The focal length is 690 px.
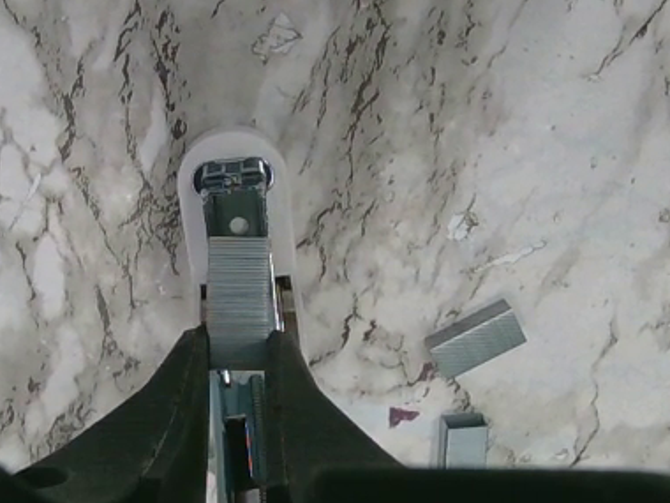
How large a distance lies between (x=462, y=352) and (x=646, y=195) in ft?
0.212

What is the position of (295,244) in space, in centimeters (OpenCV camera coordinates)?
(-1.1, -0.2, 18.4)

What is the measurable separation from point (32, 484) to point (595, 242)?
0.166 metres

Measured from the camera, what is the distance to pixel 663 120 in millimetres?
185

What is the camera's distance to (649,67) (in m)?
0.179

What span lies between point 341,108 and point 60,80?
68 mm

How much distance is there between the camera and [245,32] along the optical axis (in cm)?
16.1

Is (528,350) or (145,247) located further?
(528,350)

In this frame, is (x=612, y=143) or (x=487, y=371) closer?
(x=612, y=143)

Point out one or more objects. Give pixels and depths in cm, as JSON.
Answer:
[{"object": "stapler", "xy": [240, 286], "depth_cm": 13.8}]

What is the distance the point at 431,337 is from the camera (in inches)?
7.88

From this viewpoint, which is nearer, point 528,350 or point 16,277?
point 16,277

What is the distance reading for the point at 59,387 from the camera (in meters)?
0.191

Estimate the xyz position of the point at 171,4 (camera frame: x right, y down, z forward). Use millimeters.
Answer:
(-38, -57, 156)

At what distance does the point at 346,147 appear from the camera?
0.576ft

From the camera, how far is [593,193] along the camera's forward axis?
0.190 meters

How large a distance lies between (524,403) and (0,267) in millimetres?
157

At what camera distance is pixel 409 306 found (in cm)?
19.6
